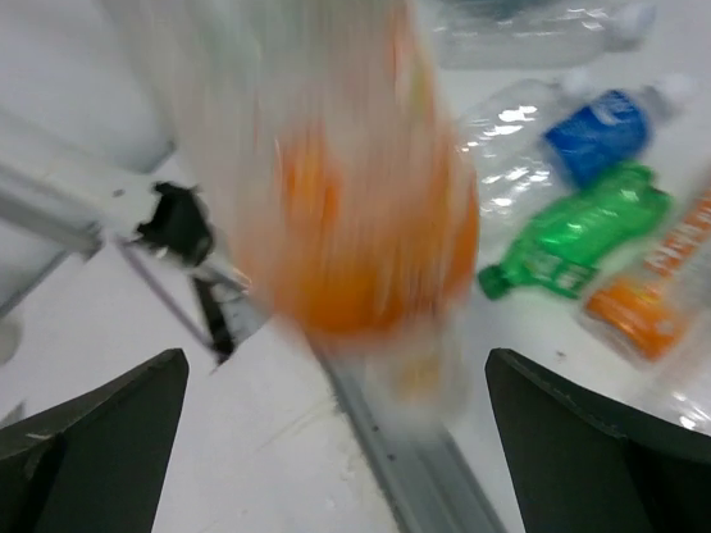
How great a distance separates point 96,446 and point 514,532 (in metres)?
0.383

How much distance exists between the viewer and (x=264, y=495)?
0.502 m

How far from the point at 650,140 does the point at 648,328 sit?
0.174 meters

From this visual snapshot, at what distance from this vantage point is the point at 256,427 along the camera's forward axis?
540 mm

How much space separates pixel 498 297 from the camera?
44.7 cm

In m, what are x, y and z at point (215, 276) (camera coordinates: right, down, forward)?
(-0.172, 0.012, 0.615)

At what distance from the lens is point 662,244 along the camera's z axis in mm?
363

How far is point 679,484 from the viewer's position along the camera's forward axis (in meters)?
0.064

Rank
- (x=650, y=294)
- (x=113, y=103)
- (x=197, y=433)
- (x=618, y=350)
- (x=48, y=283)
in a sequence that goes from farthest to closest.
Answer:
(x=48, y=283)
(x=113, y=103)
(x=197, y=433)
(x=618, y=350)
(x=650, y=294)

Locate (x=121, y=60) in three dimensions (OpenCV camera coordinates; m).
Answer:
(-0.358, -0.314, 0.762)

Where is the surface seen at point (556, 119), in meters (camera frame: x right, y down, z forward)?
(0.197, -0.144, 0.502)

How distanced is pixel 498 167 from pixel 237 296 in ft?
1.127

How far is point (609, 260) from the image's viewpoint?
43.1 cm

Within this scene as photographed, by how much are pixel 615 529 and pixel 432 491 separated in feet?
1.265

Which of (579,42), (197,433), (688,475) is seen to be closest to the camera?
(688,475)

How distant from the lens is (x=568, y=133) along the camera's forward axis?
0.427m

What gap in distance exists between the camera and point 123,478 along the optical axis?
0.345 feet

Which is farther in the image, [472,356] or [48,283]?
[48,283]

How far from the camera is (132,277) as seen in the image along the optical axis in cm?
77.2

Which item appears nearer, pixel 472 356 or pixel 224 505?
pixel 472 356

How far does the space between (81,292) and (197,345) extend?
0.329m

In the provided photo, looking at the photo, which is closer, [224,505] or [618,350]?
[618,350]

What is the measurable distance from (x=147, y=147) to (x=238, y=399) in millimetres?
526
